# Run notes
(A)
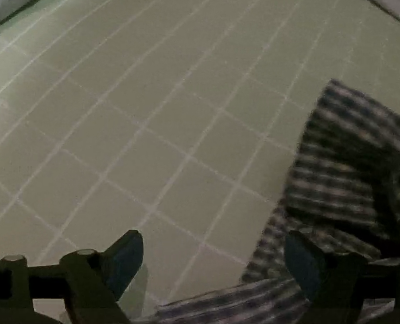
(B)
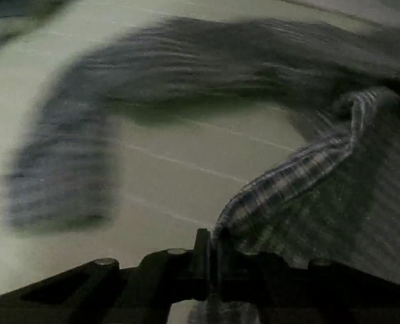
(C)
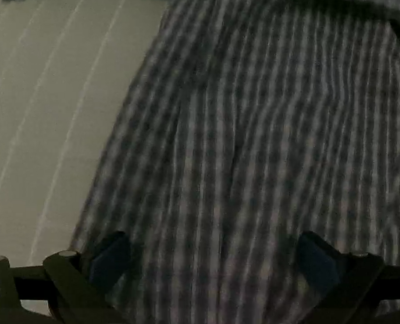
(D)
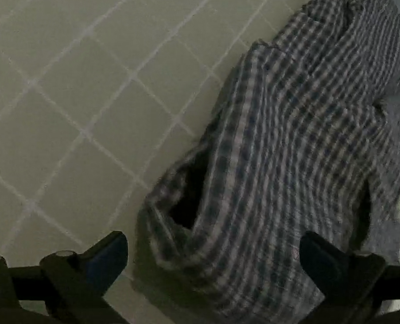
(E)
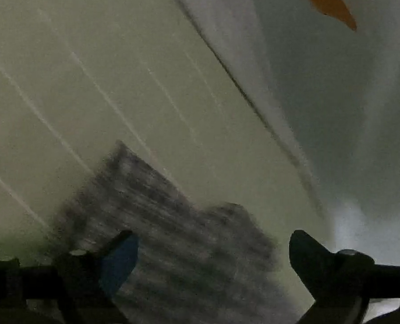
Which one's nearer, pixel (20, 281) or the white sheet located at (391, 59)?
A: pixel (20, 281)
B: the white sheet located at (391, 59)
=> A: pixel (20, 281)
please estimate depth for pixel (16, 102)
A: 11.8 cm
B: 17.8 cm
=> B: 17.8 cm
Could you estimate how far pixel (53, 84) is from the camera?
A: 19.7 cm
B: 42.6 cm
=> A: 19.7 cm
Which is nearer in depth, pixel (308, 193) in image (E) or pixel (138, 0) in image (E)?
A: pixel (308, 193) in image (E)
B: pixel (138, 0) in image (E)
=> B: pixel (138, 0) in image (E)
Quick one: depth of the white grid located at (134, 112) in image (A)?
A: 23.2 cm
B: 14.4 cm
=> A: 23.2 cm
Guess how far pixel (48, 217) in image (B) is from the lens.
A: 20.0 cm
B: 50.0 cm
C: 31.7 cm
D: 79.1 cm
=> A: 20.0 cm
